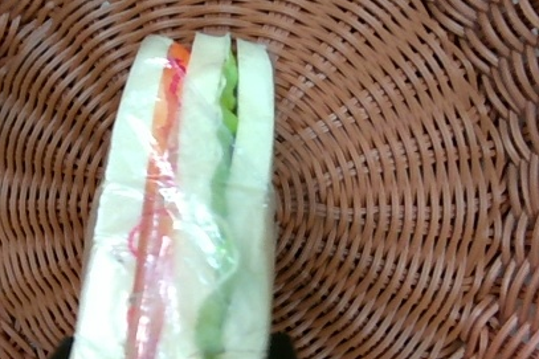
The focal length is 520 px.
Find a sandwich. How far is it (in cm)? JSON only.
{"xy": [179, 281], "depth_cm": 13.0}
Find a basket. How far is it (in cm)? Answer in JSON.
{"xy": [442, 175], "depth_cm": 19.7}
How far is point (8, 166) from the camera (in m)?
0.216
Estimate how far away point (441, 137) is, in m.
0.196
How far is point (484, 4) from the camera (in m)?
0.174
